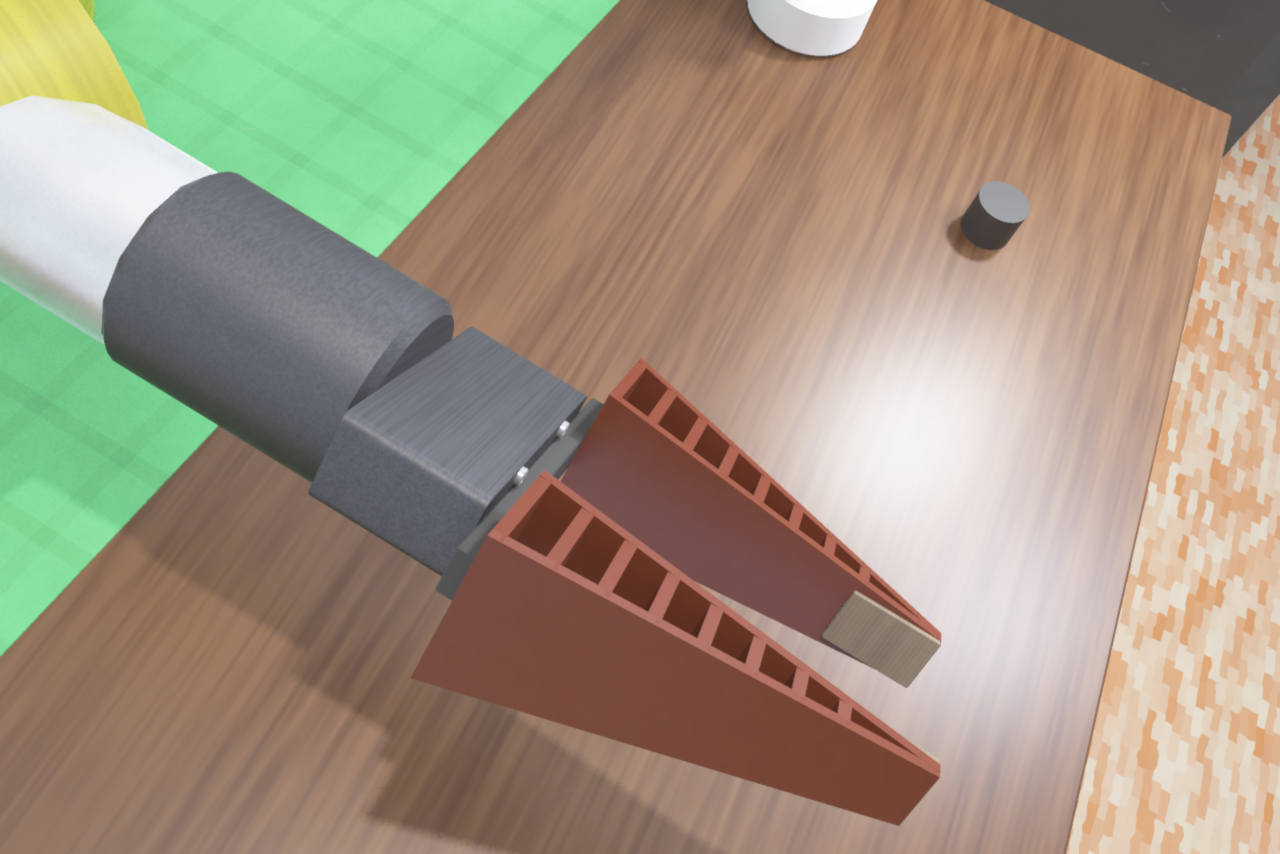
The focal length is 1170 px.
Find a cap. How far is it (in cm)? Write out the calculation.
Position in the image: (994, 215)
Opposite edges: (976, 244), (1013, 187)
Apparent size = √((1013 - 976)² + (244 - 187)²) = 68 px
Physical size ≈ 3.5 cm
Distance from the camera = focal length × physical size / apparent size = 1170 × 3.5 / 68 = 60.2 cm
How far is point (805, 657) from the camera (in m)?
0.485
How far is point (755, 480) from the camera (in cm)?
34.0
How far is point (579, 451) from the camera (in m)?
0.329
